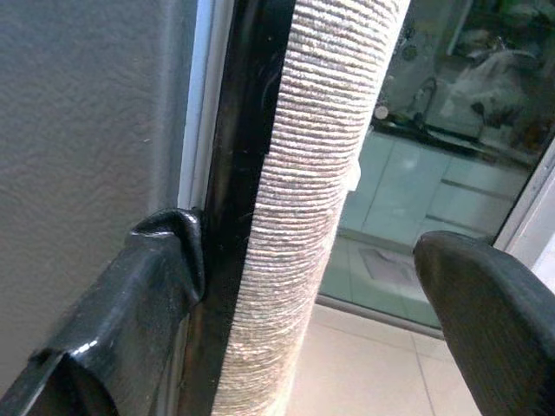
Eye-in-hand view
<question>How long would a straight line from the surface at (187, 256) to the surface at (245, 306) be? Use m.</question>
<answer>Approximately 0.025 meters.</answer>
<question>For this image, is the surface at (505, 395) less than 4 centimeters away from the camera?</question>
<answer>No.</answer>
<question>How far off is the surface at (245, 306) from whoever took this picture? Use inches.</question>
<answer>Approximately 3.9 inches.</answer>
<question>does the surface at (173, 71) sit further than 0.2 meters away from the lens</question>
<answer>No.</answer>
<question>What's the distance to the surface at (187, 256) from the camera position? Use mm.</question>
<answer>Approximately 86 millimeters.</answer>
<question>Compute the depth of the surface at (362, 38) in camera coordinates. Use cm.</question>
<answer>Approximately 7.7 centimeters.</answer>
